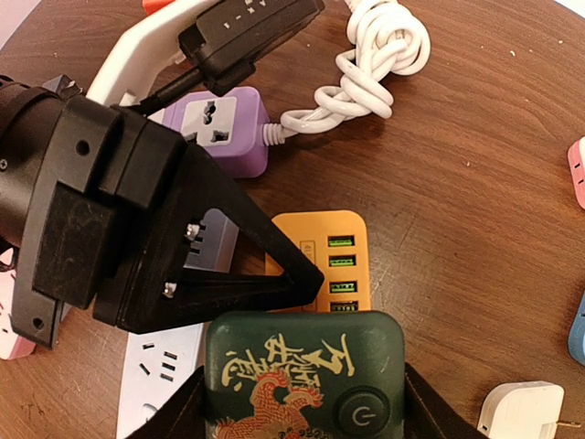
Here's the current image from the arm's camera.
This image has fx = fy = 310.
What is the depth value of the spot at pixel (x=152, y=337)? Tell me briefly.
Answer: Somewhere near 0.144 m.
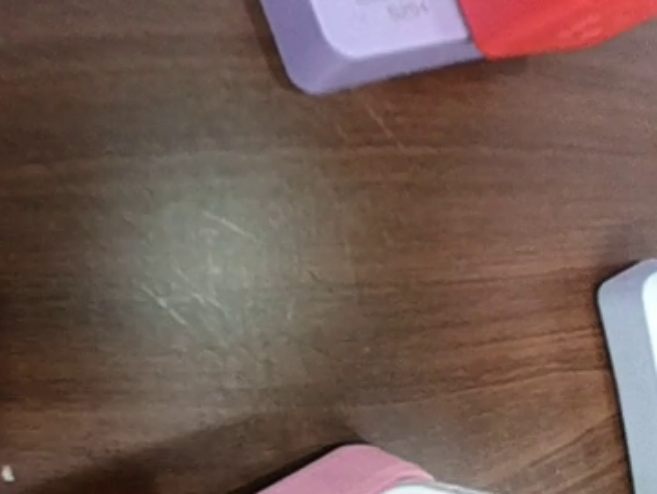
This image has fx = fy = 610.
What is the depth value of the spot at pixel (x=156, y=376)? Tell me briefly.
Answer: Somewhere near 0.166 m.
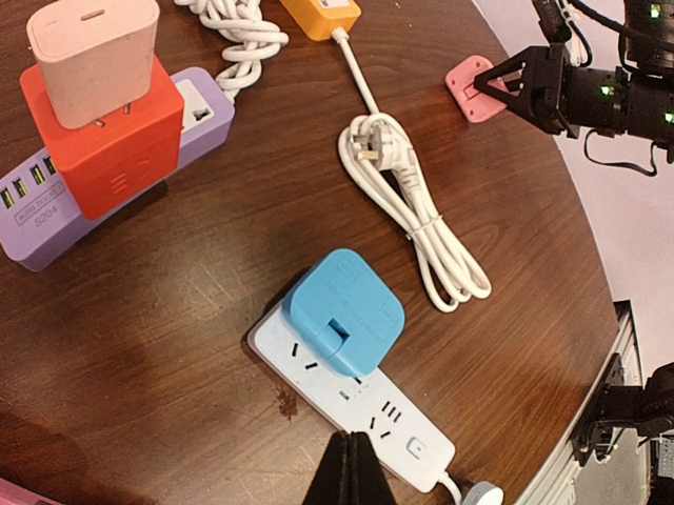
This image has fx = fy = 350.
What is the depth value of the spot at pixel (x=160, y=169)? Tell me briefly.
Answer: Somewhere near 0.159 m.
